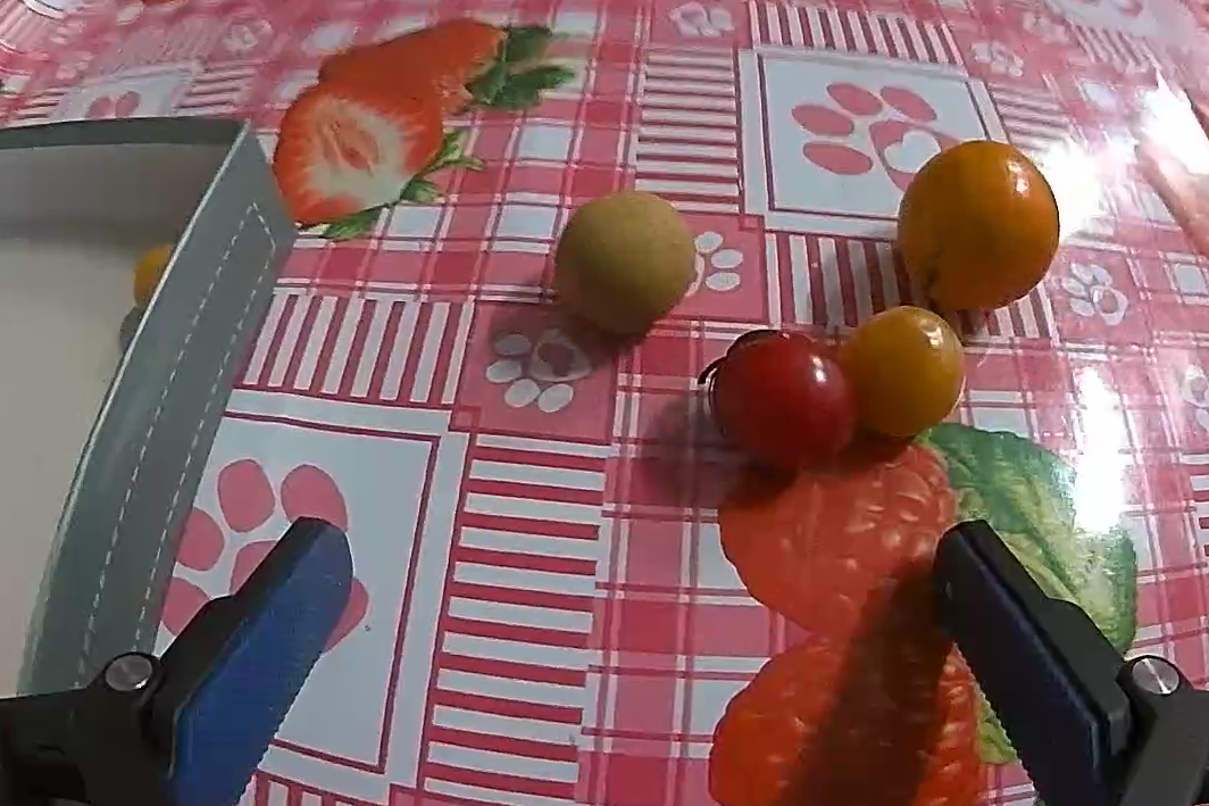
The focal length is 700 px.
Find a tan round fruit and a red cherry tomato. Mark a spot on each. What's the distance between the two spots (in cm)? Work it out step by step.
Tan round fruit: pixel (624, 263), depth: about 12.5 cm
Red cherry tomato: pixel (786, 399), depth: about 11.1 cm
Offset in the image plane: about 3.5 cm
Depth offset = 12.5 - 11.1 = 1.4 cm
Straight-line distance = sqrt(offset in the image plane^2 + depth offset^2) = sqrt(3.5^2 + 1.4^2) = 3.8 cm
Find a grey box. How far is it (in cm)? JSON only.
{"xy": [213, 320], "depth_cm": 12.0}
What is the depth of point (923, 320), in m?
0.116
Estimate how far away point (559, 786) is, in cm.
9.3
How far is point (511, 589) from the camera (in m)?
0.111
